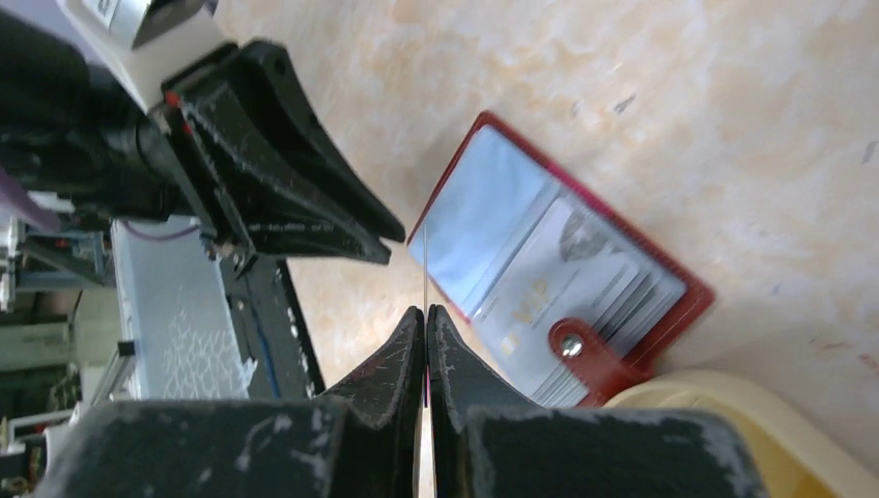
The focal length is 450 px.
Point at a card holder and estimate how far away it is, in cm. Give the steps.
Location: (508, 204)
Edge pixels: (486, 343), (601, 201)
Size in the image = √((601 - 486)² + (343 - 201)²) = 183 px
True size ≈ 9.4 cm
Depth = focal length × true size / size in the image = 450 × 9.4 / 183 = 23.1 cm
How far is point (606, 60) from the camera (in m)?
0.217
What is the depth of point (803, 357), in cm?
16.3
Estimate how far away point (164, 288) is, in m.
0.679
